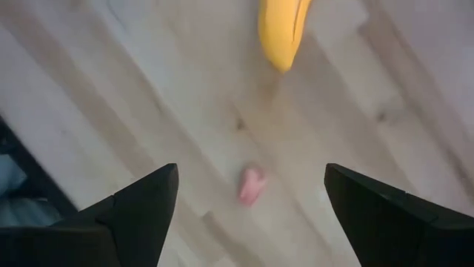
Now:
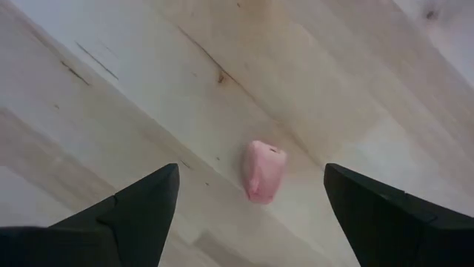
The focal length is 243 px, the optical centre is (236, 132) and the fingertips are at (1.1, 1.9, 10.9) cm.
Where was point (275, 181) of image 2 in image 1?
[256, 194]
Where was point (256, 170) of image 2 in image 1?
[246, 185]
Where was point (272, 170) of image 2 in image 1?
[256, 187]
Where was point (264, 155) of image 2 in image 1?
[252, 177]
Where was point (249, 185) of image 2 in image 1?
[240, 192]
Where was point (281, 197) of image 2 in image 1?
[259, 205]
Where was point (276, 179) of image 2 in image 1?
[257, 193]
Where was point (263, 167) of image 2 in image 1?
[250, 184]
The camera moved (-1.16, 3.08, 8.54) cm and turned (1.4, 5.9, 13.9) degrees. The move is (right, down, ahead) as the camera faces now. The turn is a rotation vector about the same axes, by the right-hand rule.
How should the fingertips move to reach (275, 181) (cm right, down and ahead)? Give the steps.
Match in image 1: (256, 194)
Lens distortion: small
Without the rotation = (256, 194) rotated by (-1.4, -5.9, -13.9) degrees = (246, 196)
Shift in x = 246 - 275 = -29 px
Pixels from centre = 246 - 236 = 10 px
Depth = (focal length * move right - pixels from centre * move ahead) / shift = (243 * (-1.16) - 10 * 8.54) / (-29) = (-281.88 - 85.4) / (-29) = -367.28 / (-29) = 12.7 cm
Right of the camera = (x - centre x) * depth / focal length = (275 - 236) * 12.7 / 243 = 2.0 cm
Down from the camera = (y - centre y) * depth / focal length = (181 - 132) * 12.7 / 243 = 2.6 cm
From the fingertips = (right, down, depth) - fingertips = (2.0, 2.6, 12.7) - (1.1, 1.9, 10.9) = (0.9, 0.7, 1.8) cm
Is that point where the fingertips would close? maybe
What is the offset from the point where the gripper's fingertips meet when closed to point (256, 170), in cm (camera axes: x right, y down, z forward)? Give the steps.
Match in image 1: (246, 185)
Lens distortion: small
Without the rotation = (246, 185) rotated by (-1.4, -5.9, -13.9) degrees = (234, 190)
Shift in x = 234 - 256 = -22 px
Pixels from centre = 234 - 236 = -2 px
Depth = (focal length * move right - pixels from centre * move ahead) / shift = (243 * (-1.16) - (-2) * 8.54) / (-22) = (-281.88 - (-17.08)) / (-22) = -264.8 / (-22) = 12.0 cm
Right of the camera = (x - centre x) * depth / focal length = (256 - 236) * 12.0 / 243 = 1.0 cm
Down from the camera = (y - centre y) * depth / focal length = (170 - 132) * 12.0 / 243 = 1.9 cm
From the fingertips = (right, down, depth) - fingertips = (1.0, 1.9, 12.0) - (1.1, 1.9, 10.9) = (-0.1, 0.0, 1.1) cm
Is that point where the fingertips would close? maybe
